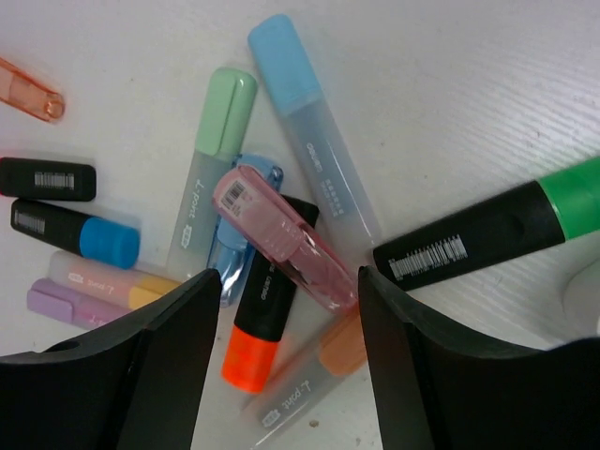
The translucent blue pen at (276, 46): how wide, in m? Around 0.023 meters.
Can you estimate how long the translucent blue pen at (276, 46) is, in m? Around 0.122 meters.
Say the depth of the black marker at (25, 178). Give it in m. Around 0.240 meters.
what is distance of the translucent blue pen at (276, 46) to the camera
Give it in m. Around 0.169 meters.
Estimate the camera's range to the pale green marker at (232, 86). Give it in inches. Around 7.2 inches.
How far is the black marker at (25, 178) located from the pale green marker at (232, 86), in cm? Around 16.2 centimeters.
